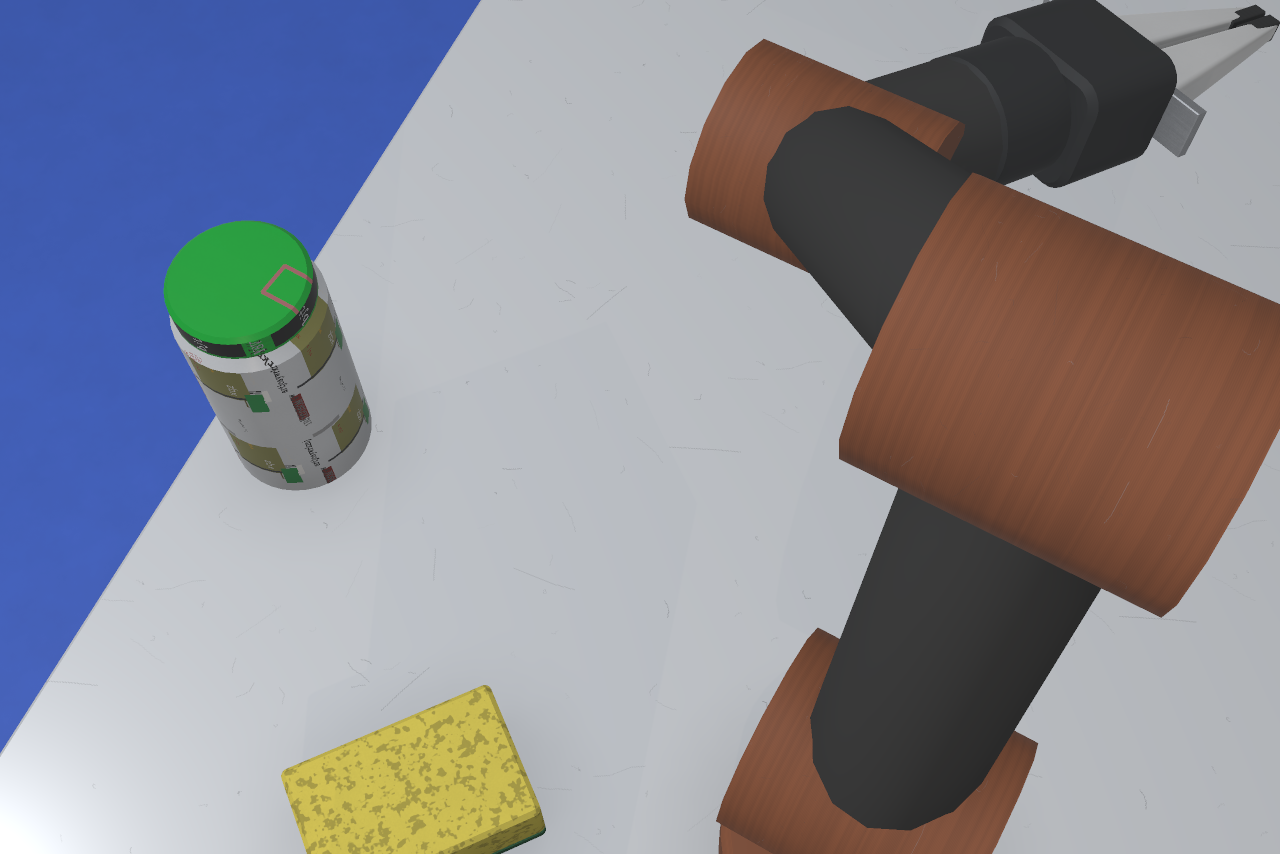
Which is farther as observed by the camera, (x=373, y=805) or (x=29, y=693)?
(x=29, y=693)

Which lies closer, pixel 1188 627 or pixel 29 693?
pixel 1188 627

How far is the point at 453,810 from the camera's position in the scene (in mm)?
609

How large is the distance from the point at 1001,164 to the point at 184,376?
137.7 centimetres

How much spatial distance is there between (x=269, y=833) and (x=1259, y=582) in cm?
45.4

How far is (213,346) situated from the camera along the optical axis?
60.3 cm

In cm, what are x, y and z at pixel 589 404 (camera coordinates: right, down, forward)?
(-2.5, -1.1, 73.9)

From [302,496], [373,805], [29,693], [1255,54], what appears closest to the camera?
[373,805]

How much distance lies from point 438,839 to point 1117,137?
41.3cm

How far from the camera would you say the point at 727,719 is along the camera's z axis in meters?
0.664

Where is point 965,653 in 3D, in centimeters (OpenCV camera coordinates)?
(8.8, 6.2, 41.2)

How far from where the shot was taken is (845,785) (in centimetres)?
49.0

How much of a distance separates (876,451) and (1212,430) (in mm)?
76

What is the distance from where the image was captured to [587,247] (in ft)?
2.568

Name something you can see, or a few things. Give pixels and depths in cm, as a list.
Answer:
- jar [269,353]: 61.5 cm

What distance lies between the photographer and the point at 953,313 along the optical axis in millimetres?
340

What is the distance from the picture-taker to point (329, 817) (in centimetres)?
60.8

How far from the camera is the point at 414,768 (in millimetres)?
617
